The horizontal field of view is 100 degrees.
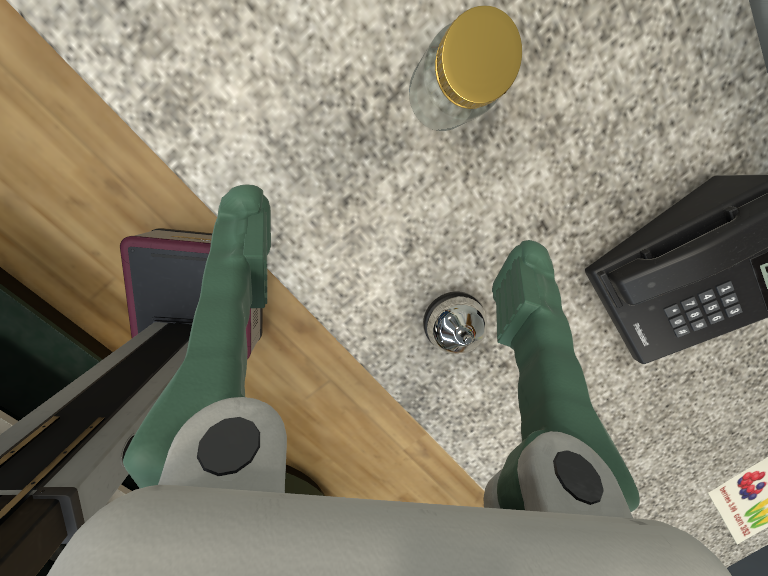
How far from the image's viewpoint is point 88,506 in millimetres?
537

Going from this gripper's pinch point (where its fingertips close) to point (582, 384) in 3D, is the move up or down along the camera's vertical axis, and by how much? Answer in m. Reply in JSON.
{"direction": "down", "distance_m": 0.044}

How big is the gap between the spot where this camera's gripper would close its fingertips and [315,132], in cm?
27.5

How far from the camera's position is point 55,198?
3.709 feet

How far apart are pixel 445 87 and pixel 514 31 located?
0.062 metres

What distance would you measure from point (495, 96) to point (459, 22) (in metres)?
0.058

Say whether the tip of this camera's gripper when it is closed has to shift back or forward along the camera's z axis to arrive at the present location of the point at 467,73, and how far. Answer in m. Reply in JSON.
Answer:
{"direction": "forward", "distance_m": 0.114}

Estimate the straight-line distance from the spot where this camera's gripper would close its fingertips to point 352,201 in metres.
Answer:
0.259

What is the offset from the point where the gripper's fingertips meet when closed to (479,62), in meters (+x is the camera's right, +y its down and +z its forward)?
(0.070, -0.156, 0.113)

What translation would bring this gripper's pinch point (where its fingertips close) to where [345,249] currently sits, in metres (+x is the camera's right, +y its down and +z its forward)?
(-0.051, -0.029, 0.259)

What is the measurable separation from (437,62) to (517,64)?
0.062 meters

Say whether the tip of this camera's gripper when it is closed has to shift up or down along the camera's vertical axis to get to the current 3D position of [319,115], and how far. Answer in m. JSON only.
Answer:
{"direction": "up", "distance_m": 0.167}

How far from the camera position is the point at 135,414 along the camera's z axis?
2.177 feet

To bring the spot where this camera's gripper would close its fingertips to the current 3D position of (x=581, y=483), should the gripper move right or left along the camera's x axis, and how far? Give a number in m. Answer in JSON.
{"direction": "right", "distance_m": 0.034}

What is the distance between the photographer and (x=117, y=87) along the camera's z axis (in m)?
0.318

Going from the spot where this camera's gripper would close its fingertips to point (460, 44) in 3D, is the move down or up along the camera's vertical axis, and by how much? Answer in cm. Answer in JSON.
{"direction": "up", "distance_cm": 16.6}

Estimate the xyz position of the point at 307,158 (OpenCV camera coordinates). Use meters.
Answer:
(-0.085, -0.144, 0.357)

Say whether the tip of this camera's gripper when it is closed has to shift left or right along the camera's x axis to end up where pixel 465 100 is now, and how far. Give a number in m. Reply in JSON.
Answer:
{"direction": "right", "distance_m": 0.062}

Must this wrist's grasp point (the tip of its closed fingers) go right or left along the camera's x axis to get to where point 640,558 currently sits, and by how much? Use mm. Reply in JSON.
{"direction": "right", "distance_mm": 30}

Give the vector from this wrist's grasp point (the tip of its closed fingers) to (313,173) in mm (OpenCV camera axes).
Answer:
(-83, -111, 228)
